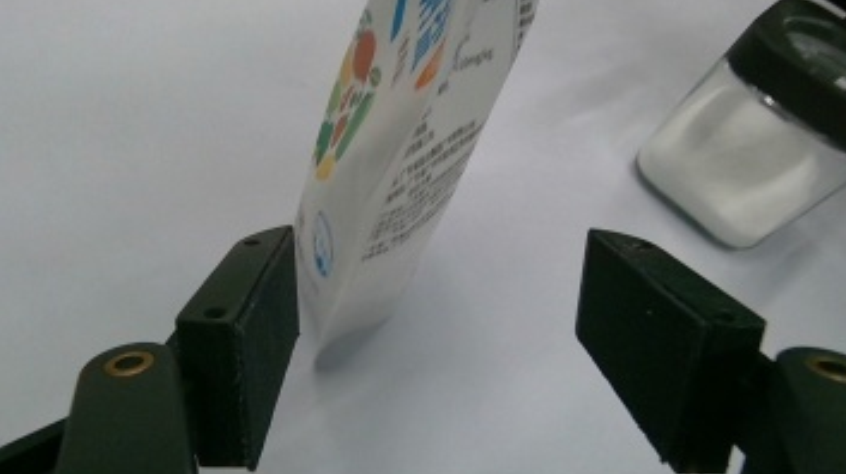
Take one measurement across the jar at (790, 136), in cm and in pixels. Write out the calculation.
True span ≈ 6.9 cm
Edge pixels: (713, 67), (843, 184)
Span in the image = √((843 − 713)² + (184 − 67)²) = 175 px
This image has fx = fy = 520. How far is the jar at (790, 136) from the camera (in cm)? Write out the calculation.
Depth = focal length × true span / span in the image = 520 × 6.9 / 175 = 20.5 cm
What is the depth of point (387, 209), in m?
0.12
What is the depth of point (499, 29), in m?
0.11
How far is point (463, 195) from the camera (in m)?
0.23
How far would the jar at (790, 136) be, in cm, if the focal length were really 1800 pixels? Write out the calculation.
Depth = focal length × true span / span in the image = 1800 × 6.9 / 175 = 71.0 cm
